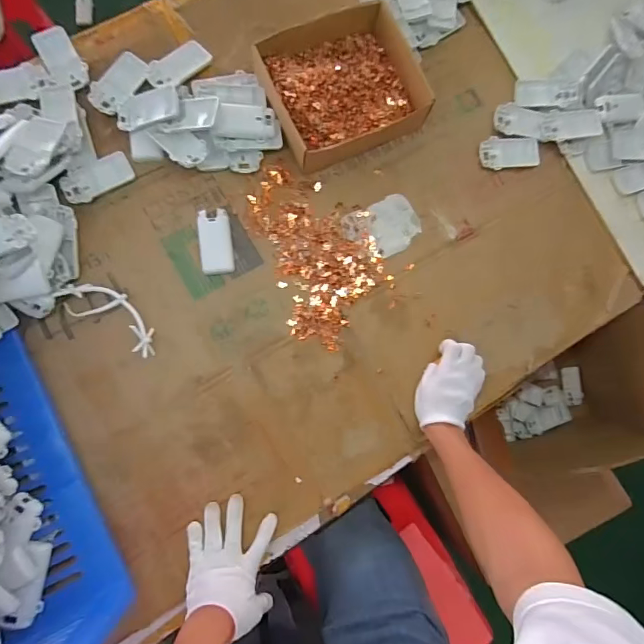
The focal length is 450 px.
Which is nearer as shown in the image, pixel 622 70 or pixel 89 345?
pixel 89 345

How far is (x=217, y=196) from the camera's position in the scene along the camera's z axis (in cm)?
64.9

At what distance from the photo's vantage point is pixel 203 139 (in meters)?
0.634

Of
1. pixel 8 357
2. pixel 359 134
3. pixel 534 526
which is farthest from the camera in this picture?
pixel 359 134

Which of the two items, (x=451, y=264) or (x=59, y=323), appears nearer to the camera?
(x=59, y=323)

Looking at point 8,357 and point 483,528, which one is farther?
point 8,357

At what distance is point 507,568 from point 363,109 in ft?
1.959

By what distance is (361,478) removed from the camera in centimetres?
62.6

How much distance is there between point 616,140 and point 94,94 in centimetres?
78.7

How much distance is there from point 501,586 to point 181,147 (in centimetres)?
63.7

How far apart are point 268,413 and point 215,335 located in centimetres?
13.0

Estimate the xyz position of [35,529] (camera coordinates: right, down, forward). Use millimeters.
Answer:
(-341, 248, 541)

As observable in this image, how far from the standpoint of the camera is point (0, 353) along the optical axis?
0.567 meters

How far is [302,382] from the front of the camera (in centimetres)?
63.0

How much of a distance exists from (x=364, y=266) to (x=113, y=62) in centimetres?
45.7

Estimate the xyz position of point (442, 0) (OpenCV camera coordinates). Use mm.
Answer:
(186, -495, 693)

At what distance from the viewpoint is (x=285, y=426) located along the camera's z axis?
62.1cm

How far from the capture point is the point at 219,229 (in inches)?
25.09

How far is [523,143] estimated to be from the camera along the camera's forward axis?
68.7 cm

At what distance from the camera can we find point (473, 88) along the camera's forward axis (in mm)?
707

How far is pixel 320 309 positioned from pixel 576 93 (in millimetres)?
520

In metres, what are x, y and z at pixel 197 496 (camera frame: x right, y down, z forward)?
(-0.167, 0.235, 0.603)

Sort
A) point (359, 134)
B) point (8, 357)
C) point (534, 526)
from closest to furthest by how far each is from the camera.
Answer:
point (534, 526) → point (8, 357) → point (359, 134)
